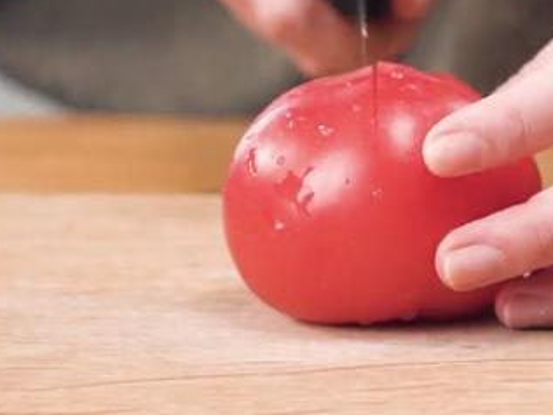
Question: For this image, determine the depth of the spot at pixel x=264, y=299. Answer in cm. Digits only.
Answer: 64.2

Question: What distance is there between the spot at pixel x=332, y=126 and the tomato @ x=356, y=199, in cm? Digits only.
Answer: 2.0

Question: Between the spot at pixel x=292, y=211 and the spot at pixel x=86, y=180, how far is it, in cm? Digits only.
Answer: 19.4

